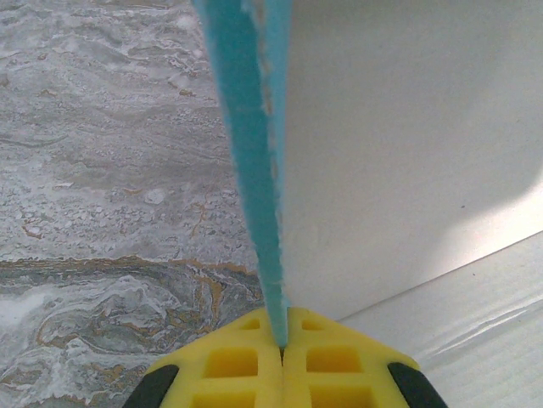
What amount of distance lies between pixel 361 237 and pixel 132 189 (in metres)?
0.125

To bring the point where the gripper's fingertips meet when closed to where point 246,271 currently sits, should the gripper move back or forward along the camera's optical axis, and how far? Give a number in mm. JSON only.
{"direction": "forward", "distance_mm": 59}

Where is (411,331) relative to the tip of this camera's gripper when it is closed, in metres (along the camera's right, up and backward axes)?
(0.054, -0.017, -0.042)

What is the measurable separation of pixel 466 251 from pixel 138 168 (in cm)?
17.1

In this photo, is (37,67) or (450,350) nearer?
(450,350)

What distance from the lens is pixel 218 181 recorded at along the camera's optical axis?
0.181m

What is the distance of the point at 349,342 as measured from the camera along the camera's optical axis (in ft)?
0.232

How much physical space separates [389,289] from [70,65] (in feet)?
0.865

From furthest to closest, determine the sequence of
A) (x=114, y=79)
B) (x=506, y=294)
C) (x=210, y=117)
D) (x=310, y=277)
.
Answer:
1. (x=114, y=79)
2. (x=210, y=117)
3. (x=506, y=294)
4. (x=310, y=277)

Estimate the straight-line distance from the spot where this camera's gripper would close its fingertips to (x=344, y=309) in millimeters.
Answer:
54

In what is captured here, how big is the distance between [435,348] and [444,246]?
0.134 feet

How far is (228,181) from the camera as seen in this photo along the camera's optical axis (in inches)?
7.10

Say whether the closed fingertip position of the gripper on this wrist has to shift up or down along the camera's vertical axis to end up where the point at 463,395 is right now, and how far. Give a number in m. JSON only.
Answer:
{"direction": "down", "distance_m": 0.036}

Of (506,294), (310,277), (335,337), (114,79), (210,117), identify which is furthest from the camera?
(114,79)

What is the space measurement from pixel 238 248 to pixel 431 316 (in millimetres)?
89

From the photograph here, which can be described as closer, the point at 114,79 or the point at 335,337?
the point at 335,337

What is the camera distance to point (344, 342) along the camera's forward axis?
0.233 feet

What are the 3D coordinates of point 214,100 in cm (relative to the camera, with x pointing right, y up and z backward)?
(-4.0, 6.8, -21.7)

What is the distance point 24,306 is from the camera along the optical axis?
146mm

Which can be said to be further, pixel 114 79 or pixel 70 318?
pixel 114 79

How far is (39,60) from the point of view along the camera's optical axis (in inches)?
9.72

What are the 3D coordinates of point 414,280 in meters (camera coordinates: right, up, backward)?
(0.060, -0.033, -0.143)

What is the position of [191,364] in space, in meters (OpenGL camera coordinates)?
(-0.016, -0.031, -0.064)

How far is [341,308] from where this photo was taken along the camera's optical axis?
0.138 meters

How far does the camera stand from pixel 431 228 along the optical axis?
127 millimetres

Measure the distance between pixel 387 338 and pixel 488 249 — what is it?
6.4 centimetres

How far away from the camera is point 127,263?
15.6 centimetres
